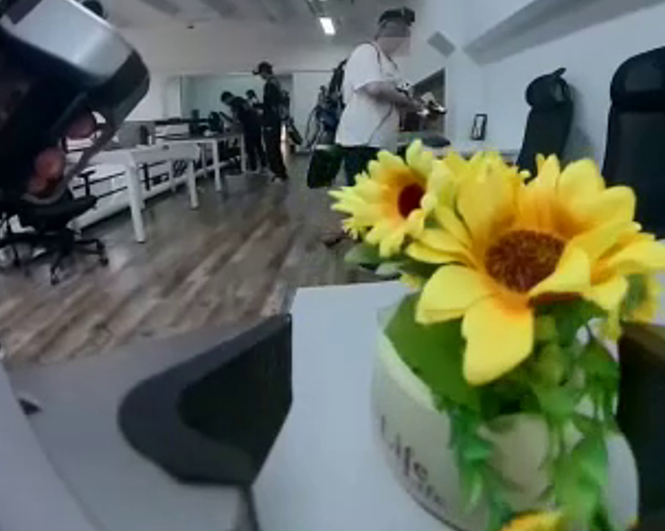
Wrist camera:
How far is point (183, 31) from me, looking through this camera? Tell me briefly.
Estimated at 13.9ft.
How far is point (611, 20) from me, looking through this camera? Tell me briefly.
Estimated at 2.2ft.
How far is point (231, 227) from me, looking through this camera? Tell me briefly.
Estimated at 10.2ft.
How far is point (255, 150) from me, looking through this camera? Tell me briefly.
Estimated at 16.3ft.
How far is point (319, 455) from me, looking through this camera? Tell me briefly.
Estimated at 0.7ft.
How far is point (435, 66) from me, looking through this camera? Tell me briefly.
Estimated at 8.3ft.
How far does the camera sit from point (339, 246)? Answer in a sentence.
The camera is 8.3ft from point (339, 246).
